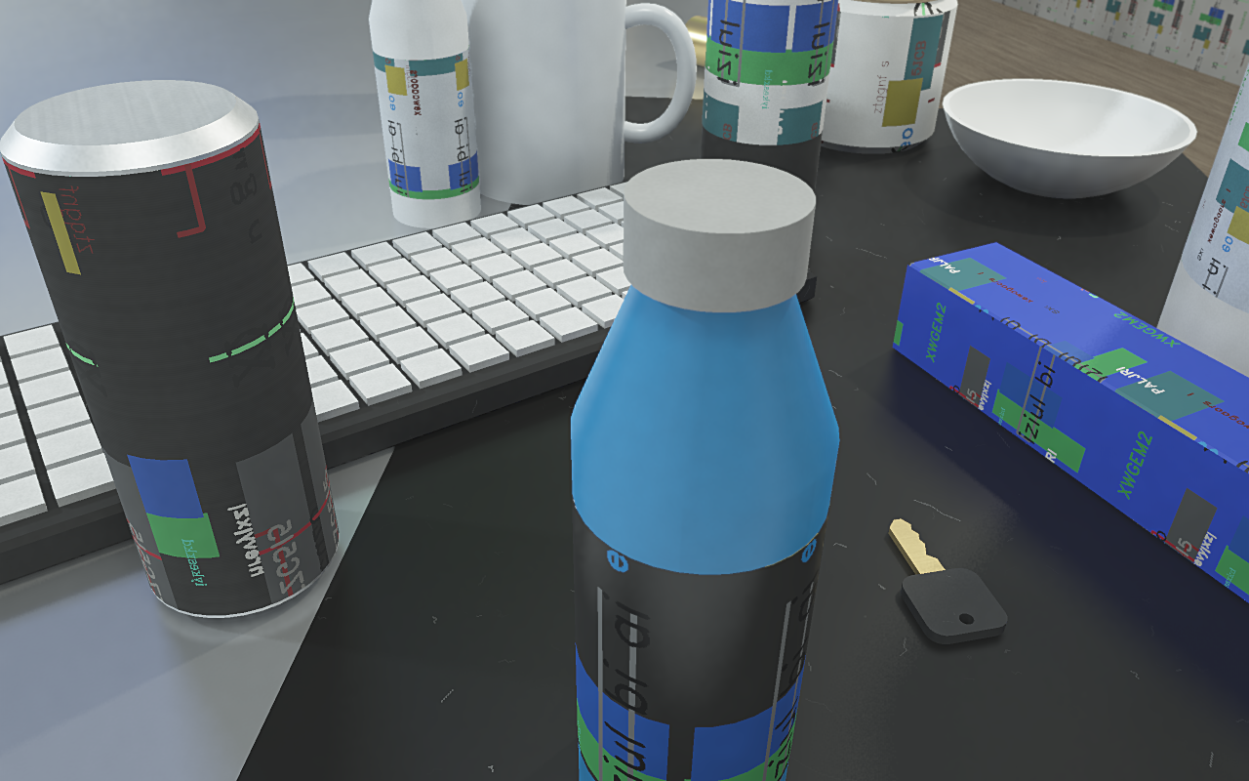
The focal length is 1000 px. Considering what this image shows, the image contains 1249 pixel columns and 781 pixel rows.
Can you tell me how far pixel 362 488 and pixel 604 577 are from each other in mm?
164

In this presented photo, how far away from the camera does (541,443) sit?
1.129 ft

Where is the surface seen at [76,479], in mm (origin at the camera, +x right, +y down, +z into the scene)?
(-163, 27, 298)

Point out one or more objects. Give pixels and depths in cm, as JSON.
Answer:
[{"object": "bowl", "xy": [1065, 129], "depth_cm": 58.0}, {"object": "bottle", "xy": [701, 483], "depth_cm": 16.1}]

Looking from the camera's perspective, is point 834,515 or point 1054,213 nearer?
point 834,515

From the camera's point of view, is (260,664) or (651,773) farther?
(260,664)

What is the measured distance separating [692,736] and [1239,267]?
27.0 cm

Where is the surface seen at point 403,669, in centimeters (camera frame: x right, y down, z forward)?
(-5.8, 7.3, 26.1)

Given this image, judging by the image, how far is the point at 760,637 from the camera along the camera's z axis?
0.181m

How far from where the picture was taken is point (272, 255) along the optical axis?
237 mm

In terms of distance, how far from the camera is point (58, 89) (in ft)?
2.195

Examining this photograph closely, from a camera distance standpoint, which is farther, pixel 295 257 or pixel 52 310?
pixel 295 257

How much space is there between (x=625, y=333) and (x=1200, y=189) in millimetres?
499

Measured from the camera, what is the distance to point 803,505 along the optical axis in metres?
0.169

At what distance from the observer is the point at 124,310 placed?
21.8 centimetres

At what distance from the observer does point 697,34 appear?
70.7 centimetres

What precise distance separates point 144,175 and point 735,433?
5.26 inches

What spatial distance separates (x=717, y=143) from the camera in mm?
488
